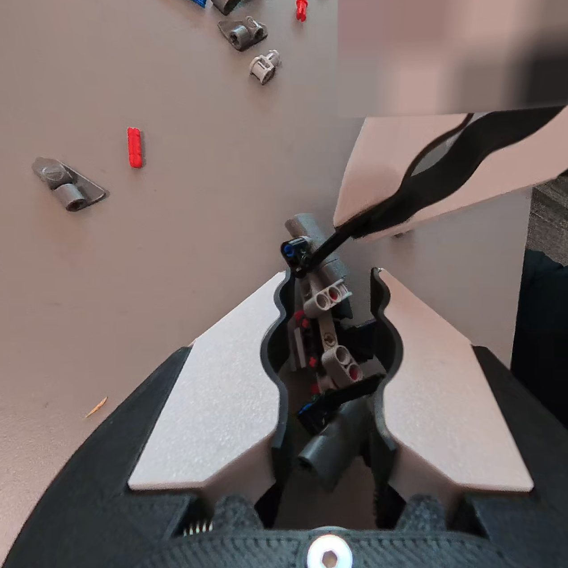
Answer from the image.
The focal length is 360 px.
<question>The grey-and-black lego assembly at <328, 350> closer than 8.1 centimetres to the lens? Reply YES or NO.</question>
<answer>NO</answer>
